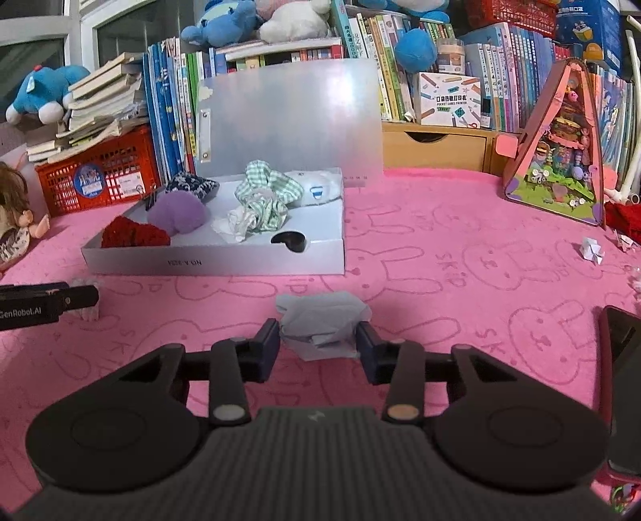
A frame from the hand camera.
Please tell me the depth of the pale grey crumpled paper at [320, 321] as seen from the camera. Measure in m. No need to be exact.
0.14 meters

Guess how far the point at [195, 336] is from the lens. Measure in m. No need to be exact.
0.20 meters

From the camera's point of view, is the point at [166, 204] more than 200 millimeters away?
yes

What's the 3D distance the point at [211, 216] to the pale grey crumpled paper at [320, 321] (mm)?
297 millimeters

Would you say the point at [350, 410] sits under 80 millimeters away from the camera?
yes

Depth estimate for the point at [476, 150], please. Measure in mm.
458 millimeters

